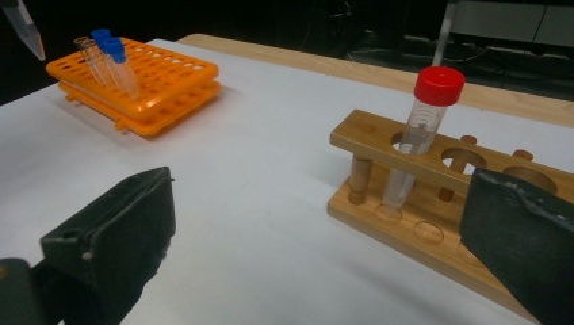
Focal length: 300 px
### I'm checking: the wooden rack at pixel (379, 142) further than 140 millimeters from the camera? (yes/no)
Yes.

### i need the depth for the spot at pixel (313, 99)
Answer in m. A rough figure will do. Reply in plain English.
The camera sees the spot at pixel (313, 99) at a depth of 0.38 meters.

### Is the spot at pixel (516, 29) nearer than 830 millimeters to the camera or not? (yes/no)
No.

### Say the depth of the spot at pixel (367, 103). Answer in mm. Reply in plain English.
The spot at pixel (367, 103) is at a depth of 364 millimeters.

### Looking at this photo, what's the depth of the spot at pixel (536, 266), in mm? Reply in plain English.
From the lens, the spot at pixel (536, 266) is about 64 millimeters away.

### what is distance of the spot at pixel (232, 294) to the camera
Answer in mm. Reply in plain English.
Along the camera's viewing axis, the spot at pixel (232, 294) is 203 millimeters out.

